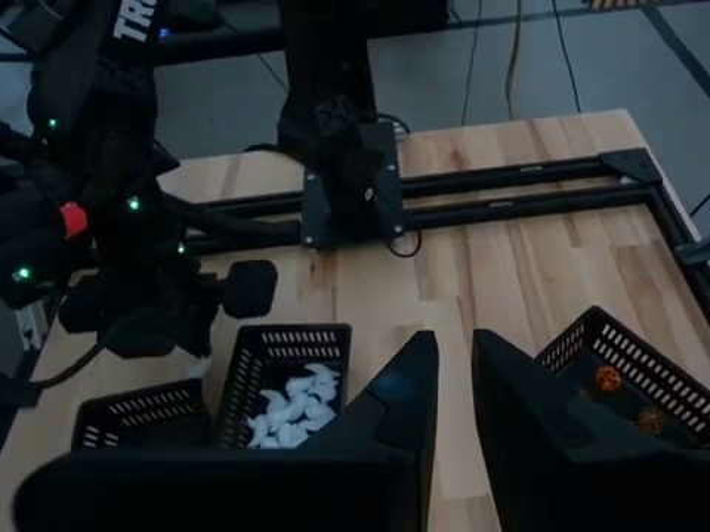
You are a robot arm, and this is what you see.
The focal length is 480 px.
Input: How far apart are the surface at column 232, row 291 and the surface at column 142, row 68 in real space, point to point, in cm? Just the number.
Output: 19
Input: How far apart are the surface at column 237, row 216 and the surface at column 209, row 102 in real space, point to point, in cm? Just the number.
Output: 192
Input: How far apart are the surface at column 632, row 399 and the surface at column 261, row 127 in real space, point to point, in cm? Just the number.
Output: 201
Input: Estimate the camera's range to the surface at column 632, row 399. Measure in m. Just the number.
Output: 0.43
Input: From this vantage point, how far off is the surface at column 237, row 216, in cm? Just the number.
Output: 65
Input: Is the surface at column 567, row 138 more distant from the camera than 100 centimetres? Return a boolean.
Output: False
